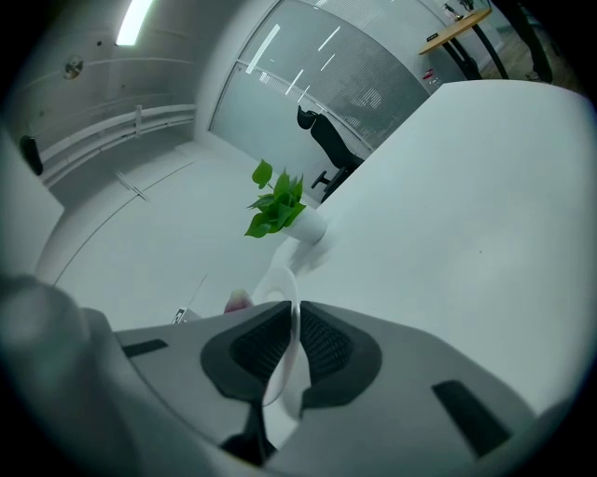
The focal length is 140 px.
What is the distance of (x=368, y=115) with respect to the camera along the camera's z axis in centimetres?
130.4

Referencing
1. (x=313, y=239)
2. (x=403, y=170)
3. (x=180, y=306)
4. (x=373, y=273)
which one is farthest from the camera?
(x=180, y=306)

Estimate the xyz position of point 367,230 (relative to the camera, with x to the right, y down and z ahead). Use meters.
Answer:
(0.117, -0.005, 0.223)

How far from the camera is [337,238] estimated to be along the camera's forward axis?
29.2 centimetres

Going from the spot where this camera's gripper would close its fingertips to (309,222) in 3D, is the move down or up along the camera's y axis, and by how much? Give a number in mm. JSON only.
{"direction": "up", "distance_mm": 80}

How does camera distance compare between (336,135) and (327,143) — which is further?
(327,143)

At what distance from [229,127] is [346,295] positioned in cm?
242.2

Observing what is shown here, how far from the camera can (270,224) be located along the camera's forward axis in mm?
332

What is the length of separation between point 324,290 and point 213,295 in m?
1.070

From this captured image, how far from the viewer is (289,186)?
0.987 ft

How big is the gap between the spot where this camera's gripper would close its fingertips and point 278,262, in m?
0.474

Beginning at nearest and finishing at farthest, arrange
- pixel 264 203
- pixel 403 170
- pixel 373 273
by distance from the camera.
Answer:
pixel 373 273 → pixel 403 170 → pixel 264 203

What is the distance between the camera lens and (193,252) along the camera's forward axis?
1.036 meters

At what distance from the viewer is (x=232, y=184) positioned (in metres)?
1.692

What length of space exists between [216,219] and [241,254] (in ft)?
1.501

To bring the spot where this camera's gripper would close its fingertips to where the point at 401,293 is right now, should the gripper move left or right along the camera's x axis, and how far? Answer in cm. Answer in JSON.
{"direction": "right", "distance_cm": 11.6}

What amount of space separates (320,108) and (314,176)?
0.908m

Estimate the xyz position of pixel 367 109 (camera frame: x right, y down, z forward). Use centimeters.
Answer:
(84.7, -149.7, 126.0)

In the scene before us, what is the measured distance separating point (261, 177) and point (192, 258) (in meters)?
1.090

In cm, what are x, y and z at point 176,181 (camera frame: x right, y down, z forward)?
(-140.0, -60.9, 128.3)

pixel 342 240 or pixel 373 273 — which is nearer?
pixel 373 273

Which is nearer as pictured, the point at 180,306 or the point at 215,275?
the point at 180,306

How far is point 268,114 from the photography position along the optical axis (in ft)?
4.845

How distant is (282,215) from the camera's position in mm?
278

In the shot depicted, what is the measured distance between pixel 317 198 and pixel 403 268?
2147 millimetres

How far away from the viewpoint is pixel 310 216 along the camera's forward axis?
1.078 feet

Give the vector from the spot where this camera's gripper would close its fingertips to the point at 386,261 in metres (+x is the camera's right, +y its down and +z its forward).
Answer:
(0.120, -0.018, 0.054)
